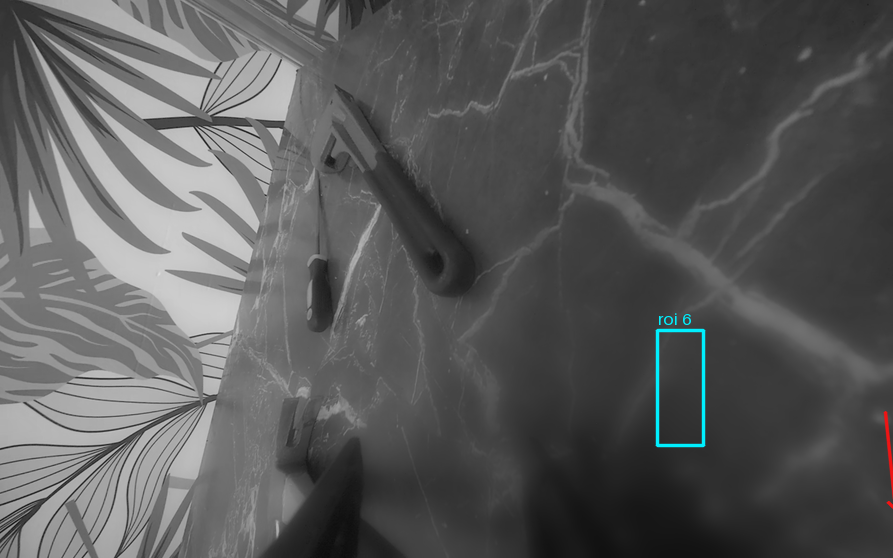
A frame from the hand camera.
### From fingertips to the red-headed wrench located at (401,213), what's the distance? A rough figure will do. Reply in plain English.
roughly 11 cm

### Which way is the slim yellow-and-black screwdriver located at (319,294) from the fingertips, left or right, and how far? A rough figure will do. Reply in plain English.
It's 9 cm to the left.

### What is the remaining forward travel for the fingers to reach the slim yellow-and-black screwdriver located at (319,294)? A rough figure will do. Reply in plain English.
Looks like 15 cm.

